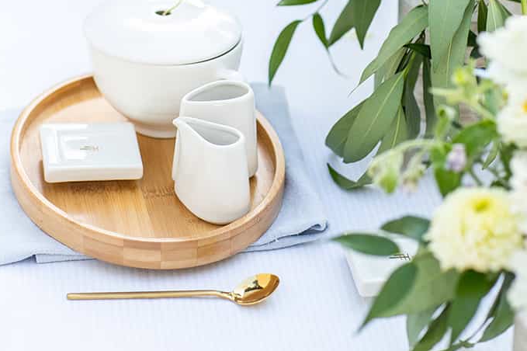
Q: Distance of the surface at [146, 257] from camera < 2.6 metres? Reply YES or NO.
A: YES
Q: Calculate the distance from the gold spoon at [237, 295] to the white ceramic sugar bowl at [158, 54]. A rough figure will do.
A: 0.2 metres
Q: What distance is the gold spoon at [237, 295] from the camera at? A rough figure will do.
A: 1.7 metres
Q: Of the two, the surface at [520, 151] and the white ceramic sugar bowl at [158, 54], which is closest to the camera?
A: The surface at [520, 151]
Q: How far is the surface at [140, 61] away from the surface at [146, 257]? A rough figure will do.
A: 0.2 metres
Q: I want to know how far the surface at [30, 262] is from the bamboo round tray at [133, 202]. A rough figure will do.
A: 0.1 metres
